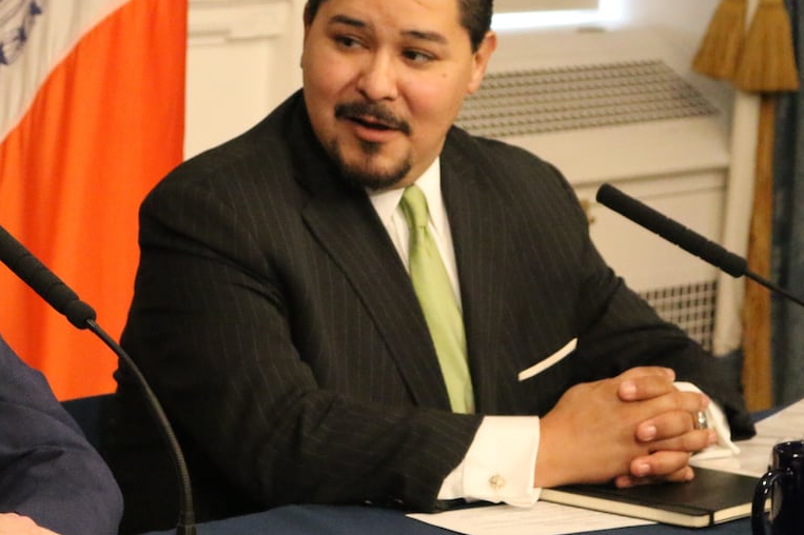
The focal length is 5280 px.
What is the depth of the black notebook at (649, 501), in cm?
457.1
